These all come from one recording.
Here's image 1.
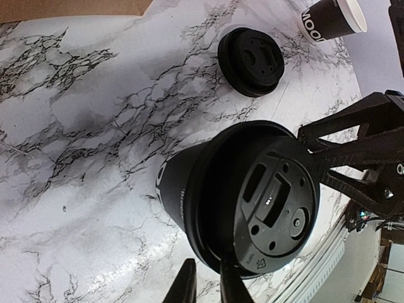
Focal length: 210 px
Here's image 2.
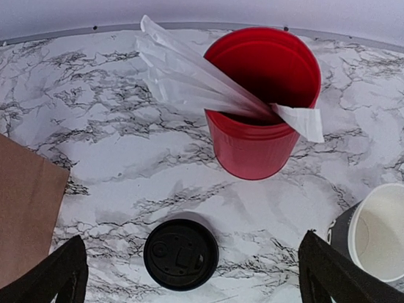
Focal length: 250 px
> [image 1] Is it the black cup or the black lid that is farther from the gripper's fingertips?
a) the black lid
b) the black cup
a)
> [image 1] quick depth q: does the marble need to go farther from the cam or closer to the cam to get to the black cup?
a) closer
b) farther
a)
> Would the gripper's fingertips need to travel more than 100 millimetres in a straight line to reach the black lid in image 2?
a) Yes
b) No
a)
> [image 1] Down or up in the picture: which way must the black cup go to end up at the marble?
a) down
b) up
b)
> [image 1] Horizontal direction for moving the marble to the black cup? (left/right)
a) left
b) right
b)
